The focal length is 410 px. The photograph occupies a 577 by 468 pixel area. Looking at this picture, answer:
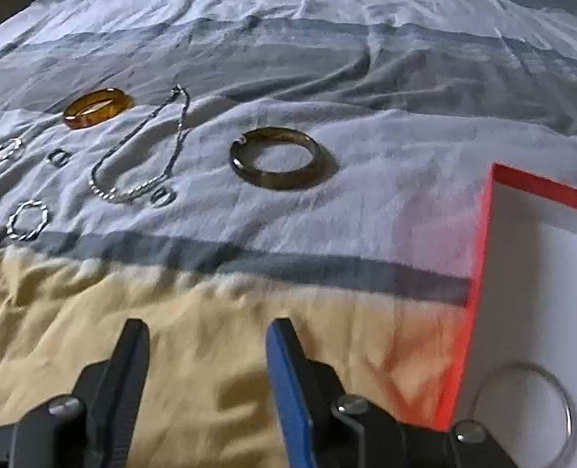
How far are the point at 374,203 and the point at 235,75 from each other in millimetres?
233

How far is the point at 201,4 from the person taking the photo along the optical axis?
2.039ft

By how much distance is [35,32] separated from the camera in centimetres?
65.2

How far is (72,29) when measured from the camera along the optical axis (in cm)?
61.8

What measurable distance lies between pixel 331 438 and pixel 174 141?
313 mm

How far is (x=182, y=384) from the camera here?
19.1 cm

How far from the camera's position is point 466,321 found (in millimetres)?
219

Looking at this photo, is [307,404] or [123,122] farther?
[123,122]

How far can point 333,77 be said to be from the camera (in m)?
0.41

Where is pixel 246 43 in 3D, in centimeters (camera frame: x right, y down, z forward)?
(-4.7, -24.6, 48.2)

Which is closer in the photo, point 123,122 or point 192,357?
point 192,357

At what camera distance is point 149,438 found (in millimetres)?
165

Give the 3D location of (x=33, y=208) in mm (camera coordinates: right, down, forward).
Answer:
(-213, -22, 292)

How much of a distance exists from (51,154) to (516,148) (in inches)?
17.26

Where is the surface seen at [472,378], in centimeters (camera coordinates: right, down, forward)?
(10.6, 7.9, 20.1)

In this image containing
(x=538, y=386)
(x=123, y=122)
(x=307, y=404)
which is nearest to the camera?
(x=307, y=404)

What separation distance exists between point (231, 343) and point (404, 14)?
0.59 meters

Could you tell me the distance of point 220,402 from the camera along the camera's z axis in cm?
18.7

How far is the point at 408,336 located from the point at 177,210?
177 millimetres

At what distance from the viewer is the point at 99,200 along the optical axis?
0.29 meters

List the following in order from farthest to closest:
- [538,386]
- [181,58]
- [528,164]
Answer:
[181,58]
[528,164]
[538,386]

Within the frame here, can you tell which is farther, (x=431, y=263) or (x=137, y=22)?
(x=137, y=22)

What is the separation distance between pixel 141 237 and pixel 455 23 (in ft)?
1.88
